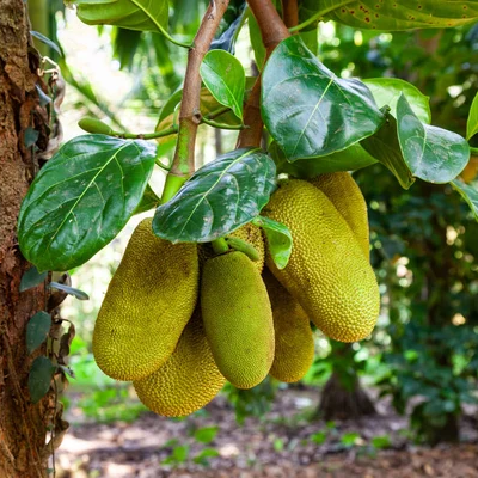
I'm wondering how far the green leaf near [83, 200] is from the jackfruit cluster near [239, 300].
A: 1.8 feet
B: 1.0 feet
B
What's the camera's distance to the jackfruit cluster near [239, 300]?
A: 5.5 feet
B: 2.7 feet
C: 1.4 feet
A
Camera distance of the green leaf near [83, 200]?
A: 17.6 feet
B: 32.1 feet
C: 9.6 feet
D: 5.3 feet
D
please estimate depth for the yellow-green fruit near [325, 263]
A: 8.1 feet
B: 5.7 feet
B
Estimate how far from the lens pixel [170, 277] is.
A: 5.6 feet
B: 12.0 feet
A
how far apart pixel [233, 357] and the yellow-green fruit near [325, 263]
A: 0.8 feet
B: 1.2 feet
A
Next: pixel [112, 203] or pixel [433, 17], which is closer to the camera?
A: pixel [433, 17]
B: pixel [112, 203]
B
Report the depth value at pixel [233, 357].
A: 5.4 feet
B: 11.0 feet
A
